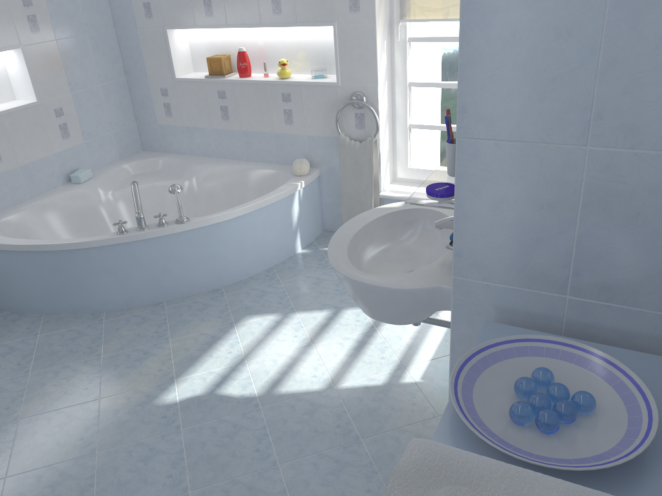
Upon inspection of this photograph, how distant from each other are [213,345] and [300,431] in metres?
0.77

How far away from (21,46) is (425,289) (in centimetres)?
309

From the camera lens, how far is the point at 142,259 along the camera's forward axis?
10.2 feet

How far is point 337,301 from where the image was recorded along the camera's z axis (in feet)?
10.3

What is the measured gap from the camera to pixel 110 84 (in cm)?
406

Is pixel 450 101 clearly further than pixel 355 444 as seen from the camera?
Yes

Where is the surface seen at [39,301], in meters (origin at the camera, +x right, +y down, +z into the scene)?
(-1.63, 0.30, 3.21)

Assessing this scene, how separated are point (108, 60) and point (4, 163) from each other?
106cm

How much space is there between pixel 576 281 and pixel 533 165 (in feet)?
0.88

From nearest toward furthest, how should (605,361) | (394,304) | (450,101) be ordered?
(605,361) → (394,304) → (450,101)

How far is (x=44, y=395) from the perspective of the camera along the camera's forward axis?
8.56 ft

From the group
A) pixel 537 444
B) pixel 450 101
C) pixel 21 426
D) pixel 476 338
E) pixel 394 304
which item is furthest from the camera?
pixel 450 101

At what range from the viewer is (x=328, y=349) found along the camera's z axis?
2.76 m

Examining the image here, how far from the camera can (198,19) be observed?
3679mm

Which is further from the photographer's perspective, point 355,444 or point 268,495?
point 355,444

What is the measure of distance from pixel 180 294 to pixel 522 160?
2504 mm

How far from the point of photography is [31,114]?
11.7ft

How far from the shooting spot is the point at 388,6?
3279 millimetres

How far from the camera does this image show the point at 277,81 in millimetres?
3609

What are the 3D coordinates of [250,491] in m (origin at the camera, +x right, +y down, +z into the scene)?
(-0.29, 0.87, 2.06)

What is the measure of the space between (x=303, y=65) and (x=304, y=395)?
86.1 inches

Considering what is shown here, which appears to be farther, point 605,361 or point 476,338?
point 476,338

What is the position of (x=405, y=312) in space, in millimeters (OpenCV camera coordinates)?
(220, 193, 1703)
